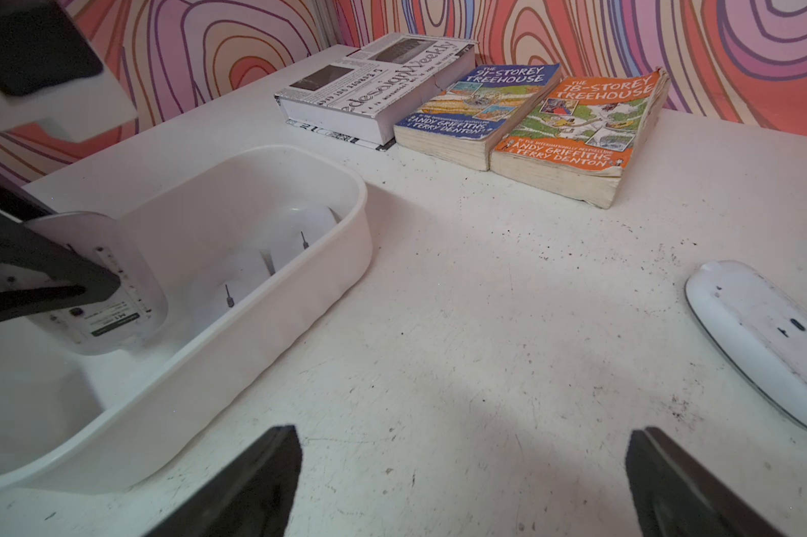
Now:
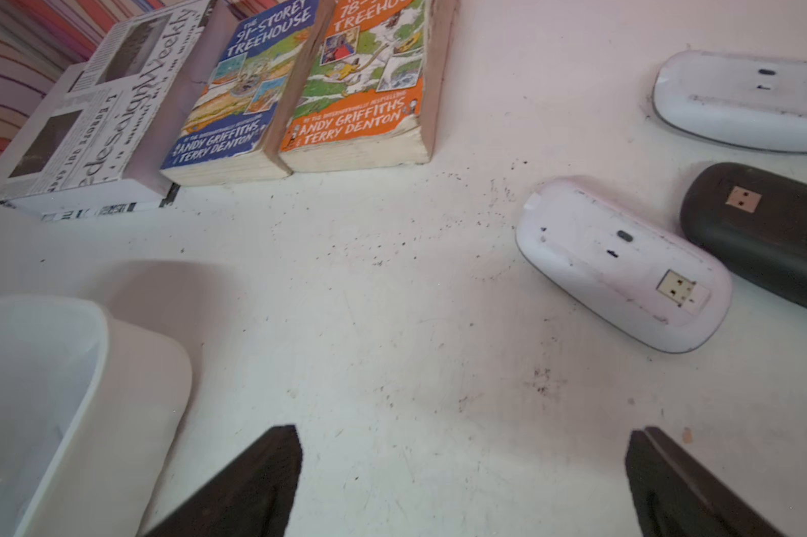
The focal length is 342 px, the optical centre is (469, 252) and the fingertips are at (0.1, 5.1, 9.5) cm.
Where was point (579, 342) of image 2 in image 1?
[722, 395]
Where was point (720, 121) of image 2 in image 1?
out of view
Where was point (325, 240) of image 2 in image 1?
[502, 224]
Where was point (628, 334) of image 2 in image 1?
[780, 406]
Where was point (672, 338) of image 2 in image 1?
out of view
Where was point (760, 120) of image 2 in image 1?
out of view
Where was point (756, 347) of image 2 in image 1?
out of view
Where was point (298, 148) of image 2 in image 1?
[510, 153]
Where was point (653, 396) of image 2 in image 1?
[792, 472]
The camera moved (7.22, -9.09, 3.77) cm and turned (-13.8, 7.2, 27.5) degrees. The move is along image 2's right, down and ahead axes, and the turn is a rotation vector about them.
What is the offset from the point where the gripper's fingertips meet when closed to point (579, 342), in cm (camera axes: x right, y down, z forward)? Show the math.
Match in image 1: (722, 395)
Lens distortion: small
Without the rotation = (722, 395) rotated by (13.8, -7.2, -27.5) degrees = (671, 194)
Disparity in y = 194 − 342 = -148 px
Pixels from centre = 194 − 252 = -58 px
Depth = (focal length × move down − pixels from centre × move ahead) / disparity = (342 × (-9.09) − (-58) × 3.77) / (-148) = (-3108.78 − (-218.66)) / (-148) = -2890.12 / (-148) = 19.5 cm
Right of the camera ≈ 6.3 cm
Down from the camera ≈ 4.8 cm
Offset = (right, down, depth) − fingertips = (6.3, 4.8, 19.5) − (0.1, 5.1, 9.5) = (6.2, -0.3, 10.0) cm
Would closing now pinch that exact spot? no
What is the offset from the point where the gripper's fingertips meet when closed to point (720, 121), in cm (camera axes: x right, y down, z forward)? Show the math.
Match in image 1: out of view, so can't triangulate
Estimated depth ≈ 20.2 cm
Right of the camera ≈ 14.9 cm
Down from the camera ≈ -7.2 cm
Offset = (right, down, depth) − fingertips = (14.9, -7.2, 20.2) − (0.1, 5.1, 9.5) = (14.8, -12.3, 10.7) cm
Would closing now pinch that exact spot? no
